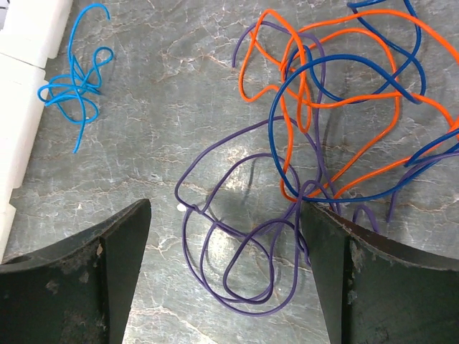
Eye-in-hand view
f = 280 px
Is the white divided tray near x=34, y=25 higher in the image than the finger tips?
yes
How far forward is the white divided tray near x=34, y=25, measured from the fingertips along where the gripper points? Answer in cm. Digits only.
12.6
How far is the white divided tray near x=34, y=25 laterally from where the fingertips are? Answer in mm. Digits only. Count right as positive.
-134
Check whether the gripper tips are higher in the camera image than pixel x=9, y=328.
yes
